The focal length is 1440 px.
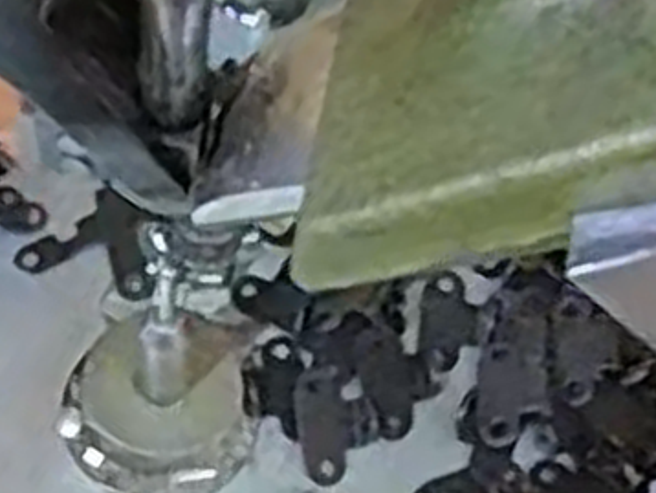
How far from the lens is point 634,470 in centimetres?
36.0

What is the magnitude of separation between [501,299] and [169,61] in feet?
0.569

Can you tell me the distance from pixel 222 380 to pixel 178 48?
144 mm

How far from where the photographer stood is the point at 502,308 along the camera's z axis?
37.8cm

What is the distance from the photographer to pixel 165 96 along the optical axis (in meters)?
0.237

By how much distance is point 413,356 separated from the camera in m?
0.371

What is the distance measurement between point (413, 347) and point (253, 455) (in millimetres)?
51

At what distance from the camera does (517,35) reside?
18.1cm

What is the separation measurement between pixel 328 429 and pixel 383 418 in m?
0.014

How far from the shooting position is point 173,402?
348 millimetres

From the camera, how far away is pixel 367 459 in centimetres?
35.8

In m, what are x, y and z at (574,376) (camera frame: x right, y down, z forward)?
(0.062, 0.033, 0.370)

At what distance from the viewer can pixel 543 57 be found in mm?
177

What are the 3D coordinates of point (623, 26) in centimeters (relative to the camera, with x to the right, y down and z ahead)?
(3.3, -2.5, 16.8)

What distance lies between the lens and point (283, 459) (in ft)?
1.167

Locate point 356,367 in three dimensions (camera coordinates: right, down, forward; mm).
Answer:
(7, 31, 368)
